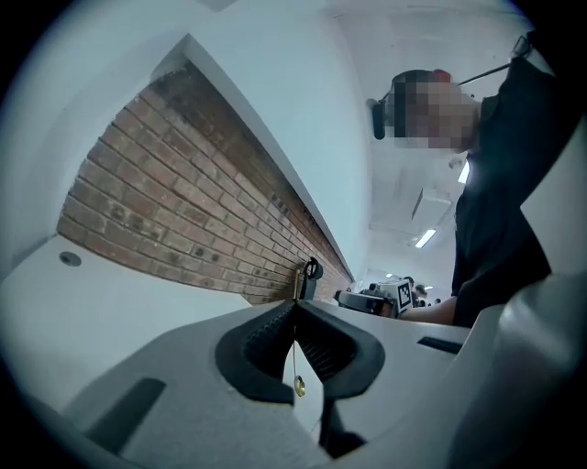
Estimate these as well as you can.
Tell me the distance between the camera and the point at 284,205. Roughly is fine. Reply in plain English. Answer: The camera is 0.85 meters from the point at 284,205.
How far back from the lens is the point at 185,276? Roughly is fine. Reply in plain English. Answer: Looks like 0.46 meters.
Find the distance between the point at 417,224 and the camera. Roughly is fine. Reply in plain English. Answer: It's roughly 2.62 meters from the lens.
